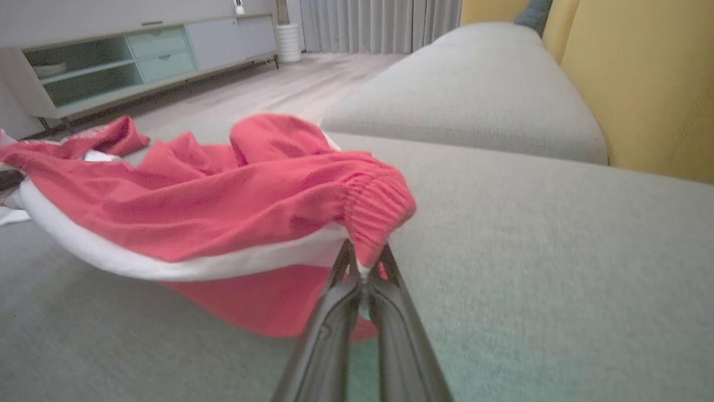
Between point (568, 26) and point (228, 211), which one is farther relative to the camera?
point (568, 26)

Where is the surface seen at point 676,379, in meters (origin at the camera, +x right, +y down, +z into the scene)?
(0.148, 0.082, 0.114)

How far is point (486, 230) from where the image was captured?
8.05 inches

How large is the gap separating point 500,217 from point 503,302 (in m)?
0.081

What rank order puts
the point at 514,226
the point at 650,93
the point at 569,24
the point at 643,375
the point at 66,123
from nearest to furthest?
1. the point at 643,375
2. the point at 514,226
3. the point at 650,93
4. the point at 569,24
5. the point at 66,123

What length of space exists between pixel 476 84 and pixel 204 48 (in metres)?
2.356

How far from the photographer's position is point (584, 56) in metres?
0.824

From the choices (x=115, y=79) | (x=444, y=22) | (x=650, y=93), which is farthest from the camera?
(x=444, y=22)

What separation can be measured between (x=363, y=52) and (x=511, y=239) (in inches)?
153.69

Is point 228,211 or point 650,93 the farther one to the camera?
point 650,93

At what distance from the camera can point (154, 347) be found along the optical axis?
0.507 ft

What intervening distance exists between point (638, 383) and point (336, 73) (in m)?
2.870

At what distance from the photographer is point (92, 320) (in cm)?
17.4

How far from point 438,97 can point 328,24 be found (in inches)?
143.70

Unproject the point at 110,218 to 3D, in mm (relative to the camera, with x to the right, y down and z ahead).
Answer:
(-149, 11, 170)

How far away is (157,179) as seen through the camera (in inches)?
8.03

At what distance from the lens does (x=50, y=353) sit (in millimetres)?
159

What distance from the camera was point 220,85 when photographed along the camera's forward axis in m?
2.544

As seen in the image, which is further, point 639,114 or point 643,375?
point 639,114

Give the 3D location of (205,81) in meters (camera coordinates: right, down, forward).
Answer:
(-1.389, -1.089, 2.688)

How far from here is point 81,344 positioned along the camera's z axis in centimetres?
16.2

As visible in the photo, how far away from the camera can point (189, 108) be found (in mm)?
1996

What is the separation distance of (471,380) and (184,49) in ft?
8.708
